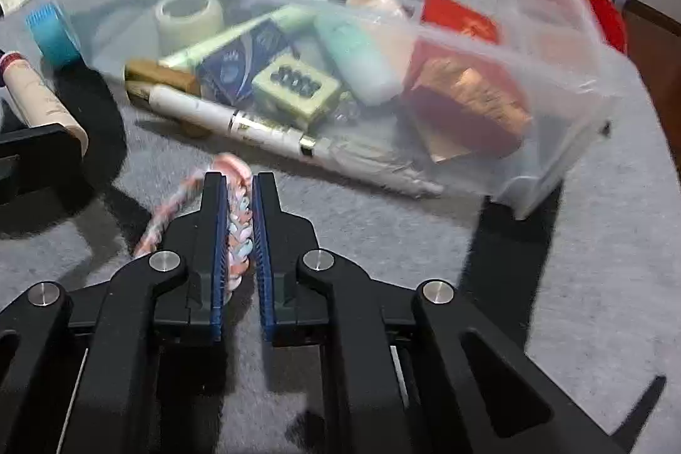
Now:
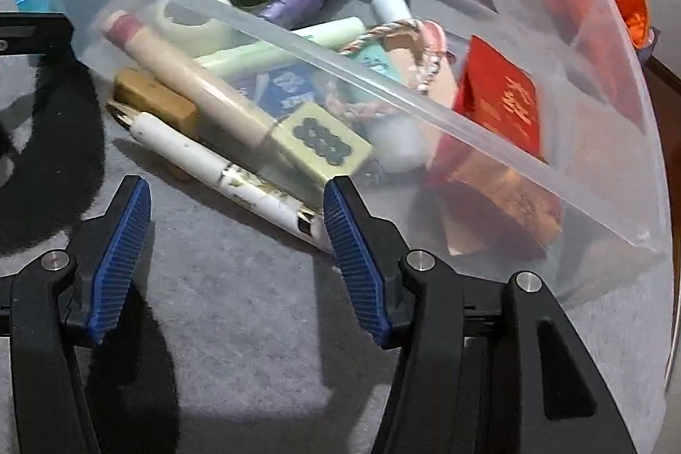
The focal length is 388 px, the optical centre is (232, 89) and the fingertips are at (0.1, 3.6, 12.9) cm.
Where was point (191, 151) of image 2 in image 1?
[202, 108]
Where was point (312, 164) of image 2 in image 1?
[289, 100]
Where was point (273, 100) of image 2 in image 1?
[260, 60]
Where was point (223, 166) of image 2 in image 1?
[231, 115]
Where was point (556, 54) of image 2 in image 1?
out of view
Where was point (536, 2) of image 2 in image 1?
out of view
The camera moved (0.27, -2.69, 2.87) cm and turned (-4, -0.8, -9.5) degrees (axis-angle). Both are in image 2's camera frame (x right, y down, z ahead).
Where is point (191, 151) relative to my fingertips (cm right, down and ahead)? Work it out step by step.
In image 1: (202, 108)
Lens distortion: small
With the camera's turn undone = (202, 108) rotated by (4, 0.8, 9.5) degrees = (207, 76)
Shift in y = 76 - 151 = -75 px
Pixels from centre = 76 - 89 = -13 px
Depth = (focal length * move down - pixels from centre * move ahead) / shift = (388 * (-2.69) - (-13) * 2.87) / (-75) = (-1043.72 - (-37.31)) / (-75) = -1006.41 / (-75) = 13.4 cm
Right of the camera = (x - centre x) * depth / focal length = (191 - 232) * 13.4 / 388 = -1.4 cm
Down from the camera = (y - centre y) * depth / focal length = (151 - 89) * 13.4 / 388 = 2.1 cm
Offset = (right, down, depth) - fingertips = (-1.4, 2.1, 13.4) - (0.1, 3.6, 12.9) = (-1.5, -1.5, 0.5) cm
Between the fingers? maybe
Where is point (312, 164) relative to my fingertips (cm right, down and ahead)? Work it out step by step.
In image 1: (289, 100)
Lens distortion: small
With the camera's turn undone = (289, 100) rotated by (4, 0.8, 9.5) degrees = (294, 83)
Shift in y = 83 - 164 = -81 px
Pixels from centre = 83 - 89 = -6 px
Depth = (focal length * move down - pixels from centre * move ahead) / shift = (388 * (-2.69) - (-6) * 2.87) / (-81) = (-1043.72 - (-17.22)) / (-81) = -1026.5 / (-81) = 12.7 cm
Right of the camera = (x - centre x) * depth / focal length = (312 - 232) * 12.7 / 388 = 2.6 cm
Down from the camera = (y - centre y) * depth / focal length = (164 - 89) * 12.7 / 388 = 2.5 cm
Offset = (right, down, depth) - fingertips = (2.6, 2.5, 12.7) - (0.1, 3.6, 12.9) = (2.5, -1.1, -0.2) cm
Between the fingers? maybe
